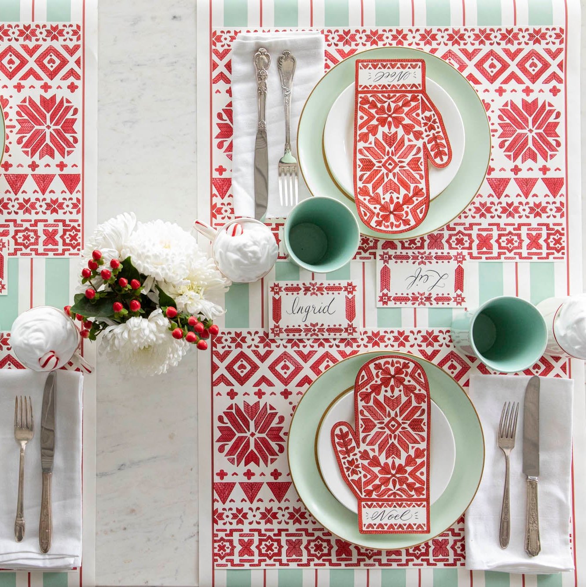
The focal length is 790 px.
Q: How far does the camera sit from the silver knife at (531,463)? (Unit: inches) No need to be exact. Leave out the unit.
A: 41
Q: Give the depth of the silver fork at (287,156) relative to the camera. (Unit: inches) No need to be exact. Leave out the unit.
A: 41
Q: How far away does the floral arrangement sit from the point where this was shot? (Unit: inches) No need to be exact. Leave out the unit.
A: 35
Q: Tell me how far into the scene the white cloth napkin at (547,482) sits, measured from the camera. (Unit: inches) No need to be exact. Leave out the unit.
A: 42
